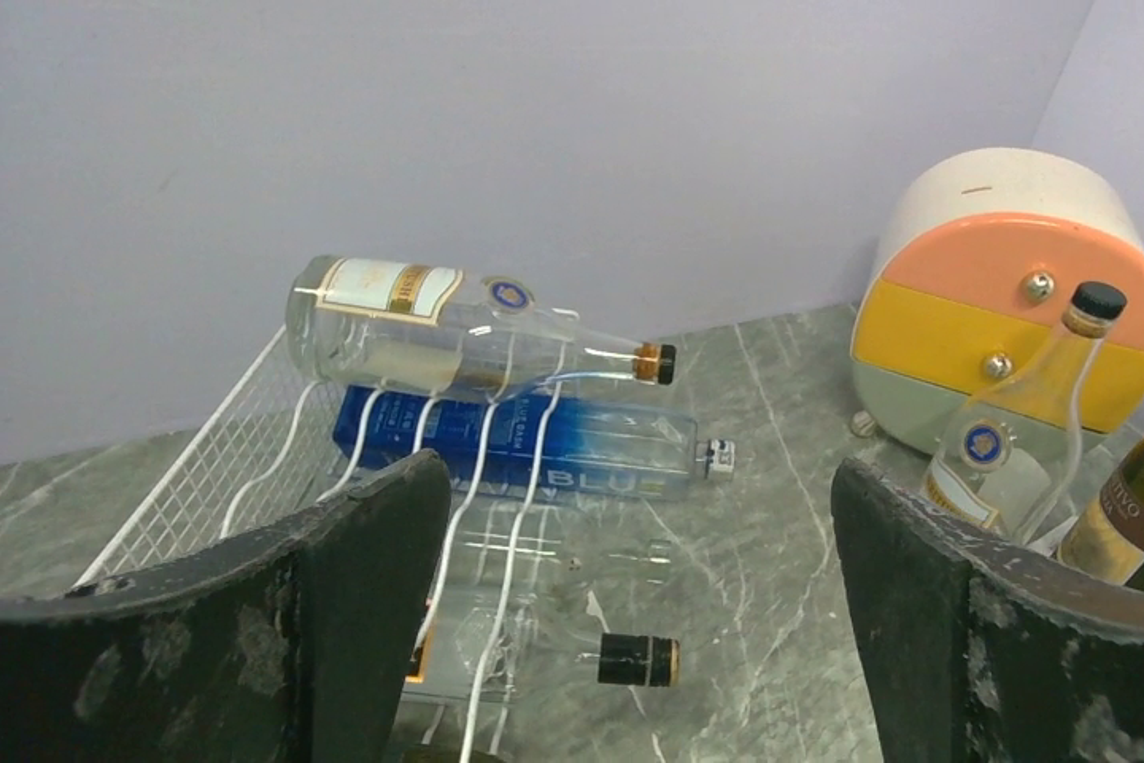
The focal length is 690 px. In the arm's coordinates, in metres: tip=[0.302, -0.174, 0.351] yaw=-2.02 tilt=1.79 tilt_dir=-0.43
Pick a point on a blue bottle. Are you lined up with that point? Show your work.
Blue bottle: at (625, 449)
Where the gripper would land, going straight down: below the picture
Gap right in the picture ≈ 0.002 m
Gap up in the picture ≈ 0.283 m
Picture right, in the arm's axes = (cos(yaw), sin(yaw)) = (cos(-2.02), sin(-2.02)) = (-0.434, -0.901)
Picture up, in the arm's axes = (-sin(yaw), cos(yaw)) = (0.901, -0.434)
Move = gap right * picture right + gap up * picture up = 0.002 * (-0.434, -0.901) + 0.283 * (0.901, -0.434) = (0.254, -0.125) m
Target = tip + move = (0.302, -0.174) + (0.254, -0.125) = (0.556, -0.299) m
Distance to move = sqrt(0.254^2 + (-0.125)^2) = 0.283 m
Lined up (within 0.02 m)? 0.283 >= 0.02, so no
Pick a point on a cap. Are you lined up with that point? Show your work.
Cap: at (1097, 298)
Where the gripper would land, going straight down: below the picture
Gap right in the picture ≈ 0.272 m
Gap up in the picture ≈ 0.247 m
Picture right, in the arm's axes = (cos(yaw), sin(yaw)) = (cos(-2.02), sin(-2.02)) = (-0.434, -0.901)
Picture up, in the arm's axes = (-sin(yaw), cos(yaw)) = (0.901, -0.434)
Move = gap right * picture right + gap up * picture up = 0.272 * (-0.434, -0.901) + 0.247 * (0.901, -0.434) = (0.104, -0.352) m
Target = tip + move = (0.302, -0.174) + (0.104, -0.352) = (0.406, -0.526) m
Distance to move = sqrt(0.104^2 + (-0.352)^2) = 0.367 m
Lined up (within 0.02 m)? 0.367 >= 0.02, so no
